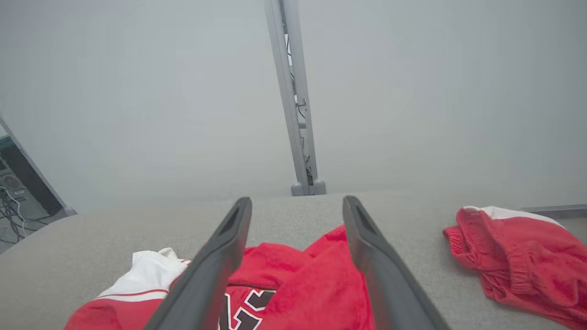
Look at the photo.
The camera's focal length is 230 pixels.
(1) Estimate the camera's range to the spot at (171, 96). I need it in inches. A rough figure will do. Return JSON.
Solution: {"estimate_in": 26}
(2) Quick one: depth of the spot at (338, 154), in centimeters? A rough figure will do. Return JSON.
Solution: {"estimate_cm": 69}
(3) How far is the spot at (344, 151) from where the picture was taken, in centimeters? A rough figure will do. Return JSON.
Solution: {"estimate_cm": 69}
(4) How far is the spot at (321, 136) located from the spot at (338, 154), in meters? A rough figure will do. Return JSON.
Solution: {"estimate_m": 0.08}
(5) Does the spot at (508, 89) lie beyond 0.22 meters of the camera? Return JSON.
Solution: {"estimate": true}
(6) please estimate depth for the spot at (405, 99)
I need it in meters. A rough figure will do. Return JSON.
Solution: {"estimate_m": 0.59}
